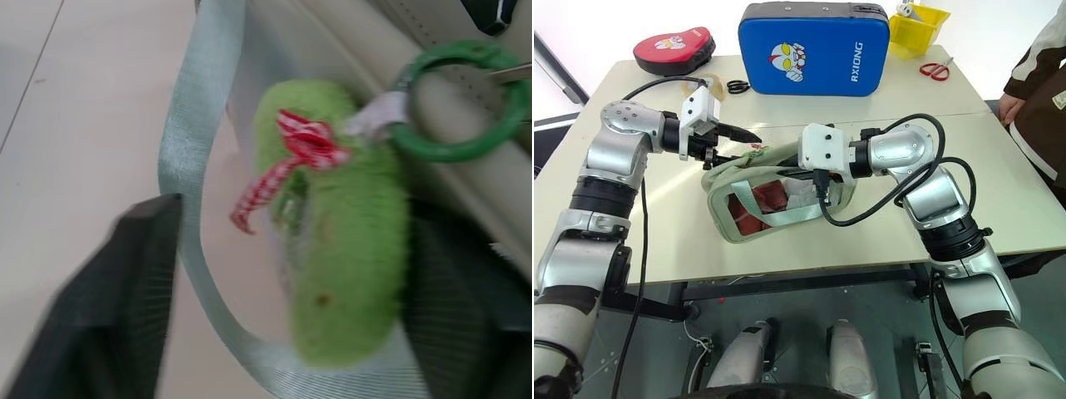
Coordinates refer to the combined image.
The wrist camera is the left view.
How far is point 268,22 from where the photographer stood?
0.352 feet

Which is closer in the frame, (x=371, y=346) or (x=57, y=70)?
(x=371, y=346)

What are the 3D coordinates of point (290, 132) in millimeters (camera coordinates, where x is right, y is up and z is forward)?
(5, 13, 84)

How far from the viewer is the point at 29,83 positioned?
336mm

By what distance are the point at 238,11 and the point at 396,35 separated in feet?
0.190

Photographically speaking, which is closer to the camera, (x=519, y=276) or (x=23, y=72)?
(x=519, y=276)

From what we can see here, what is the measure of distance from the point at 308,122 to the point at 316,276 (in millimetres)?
29

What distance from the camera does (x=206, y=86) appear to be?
0.129 meters

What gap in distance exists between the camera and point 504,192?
0.065m

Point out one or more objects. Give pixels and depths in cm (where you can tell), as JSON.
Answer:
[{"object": "green ring", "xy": [458, 100]}, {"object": "pale strap", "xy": [192, 165], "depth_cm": 13.6}, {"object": "green plush keychain", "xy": [345, 232], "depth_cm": 7.9}]

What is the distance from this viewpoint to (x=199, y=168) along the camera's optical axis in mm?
136

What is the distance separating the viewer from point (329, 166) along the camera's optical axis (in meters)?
0.079

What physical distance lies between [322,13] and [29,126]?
296mm

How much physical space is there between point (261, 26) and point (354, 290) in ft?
0.241

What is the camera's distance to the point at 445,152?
6.6cm

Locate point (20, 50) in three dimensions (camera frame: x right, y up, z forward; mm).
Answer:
(-219, 133, 360)

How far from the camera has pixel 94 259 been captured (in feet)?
0.239
